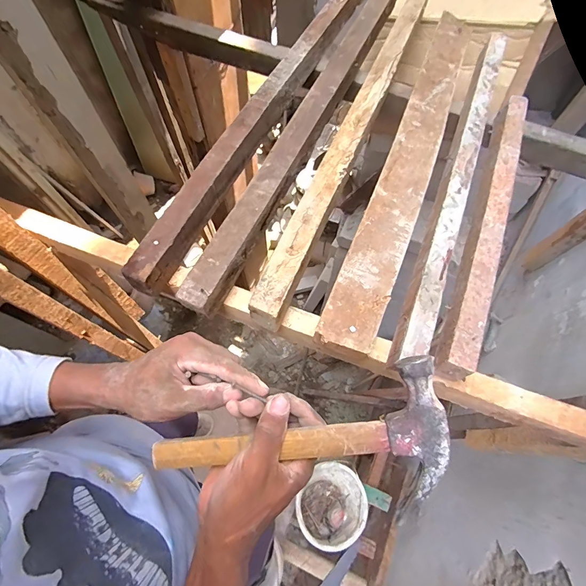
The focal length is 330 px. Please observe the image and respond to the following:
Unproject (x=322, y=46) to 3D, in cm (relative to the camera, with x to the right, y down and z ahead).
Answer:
(6.4, -53.5, 72.3)

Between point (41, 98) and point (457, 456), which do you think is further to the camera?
point (41, 98)

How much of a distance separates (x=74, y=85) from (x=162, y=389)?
1407 millimetres

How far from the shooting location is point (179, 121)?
114.0 centimetres

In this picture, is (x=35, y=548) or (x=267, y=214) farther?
(x=267, y=214)

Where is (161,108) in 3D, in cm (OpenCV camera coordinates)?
(-59.9, -84.3, 151.7)

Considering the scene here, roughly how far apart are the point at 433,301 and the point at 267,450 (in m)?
0.289

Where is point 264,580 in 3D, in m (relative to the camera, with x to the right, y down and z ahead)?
(-0.089, 0.918, 1.062)

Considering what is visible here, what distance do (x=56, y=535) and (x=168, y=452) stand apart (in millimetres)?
101

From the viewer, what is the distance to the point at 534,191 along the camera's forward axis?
1140 millimetres

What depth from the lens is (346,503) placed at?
3.975 feet

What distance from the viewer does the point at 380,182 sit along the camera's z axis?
0.534 metres

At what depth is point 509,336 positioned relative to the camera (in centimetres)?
99.1

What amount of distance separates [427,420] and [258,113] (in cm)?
55.1

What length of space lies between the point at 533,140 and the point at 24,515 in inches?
35.80

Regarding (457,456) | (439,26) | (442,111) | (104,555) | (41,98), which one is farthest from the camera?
(41,98)

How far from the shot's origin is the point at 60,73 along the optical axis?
45.43 inches

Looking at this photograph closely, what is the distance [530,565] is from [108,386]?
31.40 inches

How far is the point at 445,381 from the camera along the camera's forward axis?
0.449 meters

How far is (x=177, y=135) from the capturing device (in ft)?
5.370

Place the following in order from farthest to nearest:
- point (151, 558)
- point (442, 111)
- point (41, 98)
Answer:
point (41, 98), point (442, 111), point (151, 558)

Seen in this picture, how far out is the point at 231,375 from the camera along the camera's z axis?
0.298 m

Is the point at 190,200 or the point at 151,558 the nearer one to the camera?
the point at 151,558
